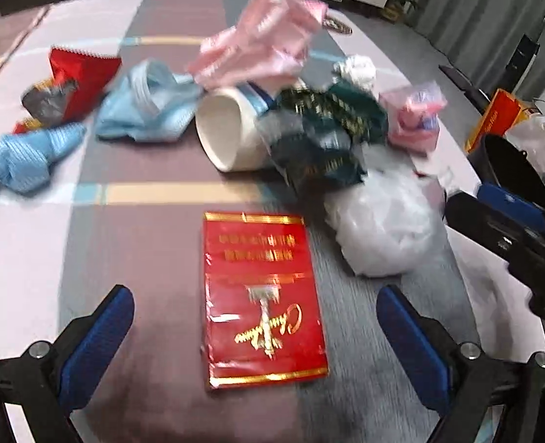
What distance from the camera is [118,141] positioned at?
0.612 ft

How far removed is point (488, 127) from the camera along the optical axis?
0.966m

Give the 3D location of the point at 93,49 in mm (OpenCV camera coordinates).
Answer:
(-186, -179, 236)

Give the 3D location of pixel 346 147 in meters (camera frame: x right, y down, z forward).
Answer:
(0.036, -0.035, 0.139)

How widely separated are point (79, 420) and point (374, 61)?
47.6 cm

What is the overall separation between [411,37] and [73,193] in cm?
249.0

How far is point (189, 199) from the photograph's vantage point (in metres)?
0.179

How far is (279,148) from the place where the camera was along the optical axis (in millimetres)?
139

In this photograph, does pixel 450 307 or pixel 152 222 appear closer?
pixel 152 222

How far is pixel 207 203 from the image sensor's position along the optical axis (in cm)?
18.1

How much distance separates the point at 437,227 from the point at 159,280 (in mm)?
151

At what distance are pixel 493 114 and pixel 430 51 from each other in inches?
49.70

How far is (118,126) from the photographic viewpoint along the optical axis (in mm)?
173

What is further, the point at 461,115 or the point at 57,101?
the point at 461,115

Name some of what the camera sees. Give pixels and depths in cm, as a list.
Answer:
- red pouch (79, 70): 15.3 cm
- tipped white tub (226, 129): 17.8 cm
- big pink bag (261, 35): 14.7 cm
- flat red packet (261, 294): 13.6 cm

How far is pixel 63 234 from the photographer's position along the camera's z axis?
0.144 metres

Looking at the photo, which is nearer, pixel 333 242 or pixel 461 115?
pixel 333 242

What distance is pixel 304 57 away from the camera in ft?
0.652
